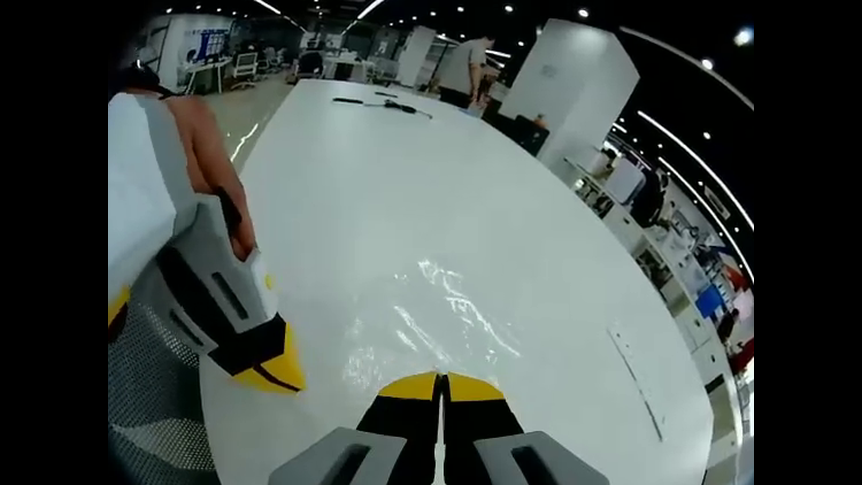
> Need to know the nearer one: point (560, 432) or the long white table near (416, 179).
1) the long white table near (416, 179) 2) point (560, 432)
2) point (560, 432)
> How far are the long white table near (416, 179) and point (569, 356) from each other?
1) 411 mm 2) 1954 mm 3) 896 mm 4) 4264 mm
1) 411 mm
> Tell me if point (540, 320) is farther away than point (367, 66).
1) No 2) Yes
1) No
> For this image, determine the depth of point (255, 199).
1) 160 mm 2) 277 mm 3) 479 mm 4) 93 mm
2) 277 mm
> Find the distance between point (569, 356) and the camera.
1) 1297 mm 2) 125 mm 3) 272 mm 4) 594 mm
3) 272 mm
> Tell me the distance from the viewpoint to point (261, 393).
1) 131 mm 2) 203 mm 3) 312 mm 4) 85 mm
1) 131 mm
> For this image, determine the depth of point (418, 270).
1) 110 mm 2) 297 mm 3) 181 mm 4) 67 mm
2) 297 mm
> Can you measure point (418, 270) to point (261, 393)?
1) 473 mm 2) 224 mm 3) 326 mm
2) 224 mm
